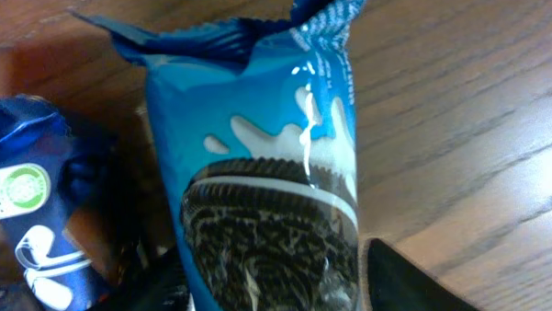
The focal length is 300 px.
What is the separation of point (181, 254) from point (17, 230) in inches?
1.43

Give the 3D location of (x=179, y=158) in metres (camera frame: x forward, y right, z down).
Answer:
(0.064, -0.021, 0.001)

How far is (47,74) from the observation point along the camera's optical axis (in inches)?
3.15

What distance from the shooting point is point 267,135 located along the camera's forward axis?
60 mm

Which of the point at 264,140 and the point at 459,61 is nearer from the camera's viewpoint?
the point at 264,140

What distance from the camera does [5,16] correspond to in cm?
7.5

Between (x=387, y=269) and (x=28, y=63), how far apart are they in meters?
0.108

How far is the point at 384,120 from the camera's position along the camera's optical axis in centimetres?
9.6

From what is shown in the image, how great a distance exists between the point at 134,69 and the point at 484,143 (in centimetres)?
11.5

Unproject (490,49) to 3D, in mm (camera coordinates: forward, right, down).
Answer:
(93, 68, -34)

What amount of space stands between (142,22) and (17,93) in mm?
39

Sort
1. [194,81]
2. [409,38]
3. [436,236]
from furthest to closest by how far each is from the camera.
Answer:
1. [436,236]
2. [409,38]
3. [194,81]

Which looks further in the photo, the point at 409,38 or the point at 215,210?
the point at 409,38

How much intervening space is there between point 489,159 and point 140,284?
11.5 cm

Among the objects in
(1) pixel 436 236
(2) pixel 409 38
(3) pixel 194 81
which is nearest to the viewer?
(3) pixel 194 81

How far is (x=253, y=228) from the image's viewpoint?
6.4cm

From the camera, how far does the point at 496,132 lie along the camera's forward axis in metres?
0.102

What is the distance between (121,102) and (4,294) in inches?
2.68

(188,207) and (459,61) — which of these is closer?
(188,207)

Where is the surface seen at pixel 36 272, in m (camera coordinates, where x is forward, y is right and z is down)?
(0.069, -0.056, 0.027)

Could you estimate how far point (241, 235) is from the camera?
0.065 metres

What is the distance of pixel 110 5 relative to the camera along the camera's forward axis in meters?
0.077

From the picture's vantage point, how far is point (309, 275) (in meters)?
0.065
